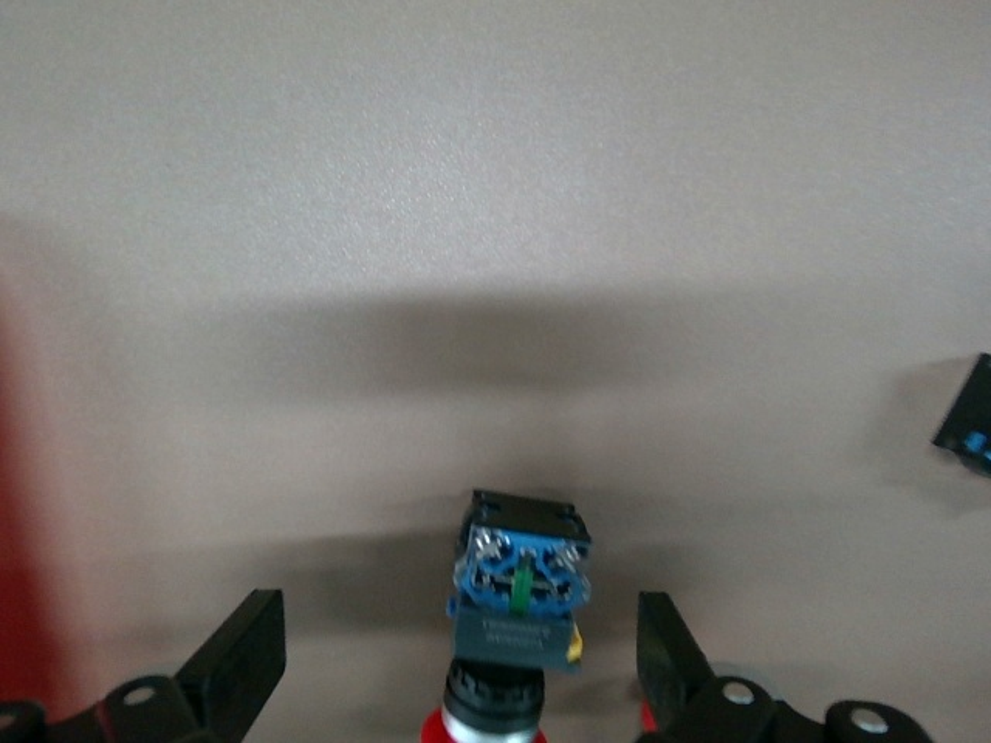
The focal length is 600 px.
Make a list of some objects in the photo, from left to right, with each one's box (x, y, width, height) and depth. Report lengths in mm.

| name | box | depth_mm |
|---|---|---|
| red object | [0, 322, 71, 388] | 183 |
| black plastic part | [444, 658, 100, 76] | 166 |
| black plastic part | [454, 596, 127, 76] | 162 |
| black plastic part | [458, 489, 134, 64] | 172 |

